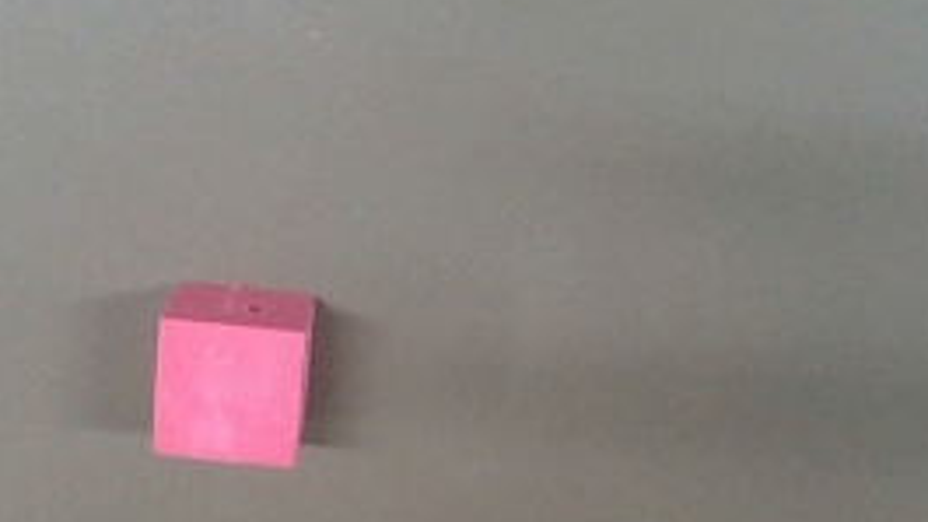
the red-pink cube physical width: 60 mm
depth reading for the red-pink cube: 551 mm
